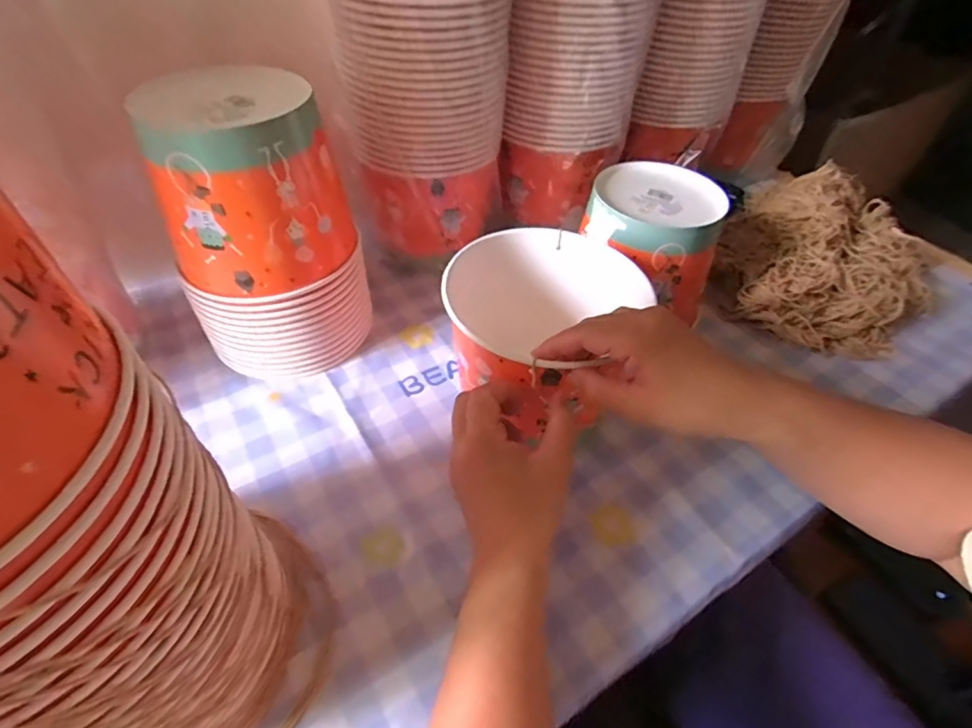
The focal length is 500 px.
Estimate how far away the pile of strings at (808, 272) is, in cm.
61.1
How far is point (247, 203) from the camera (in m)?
0.386
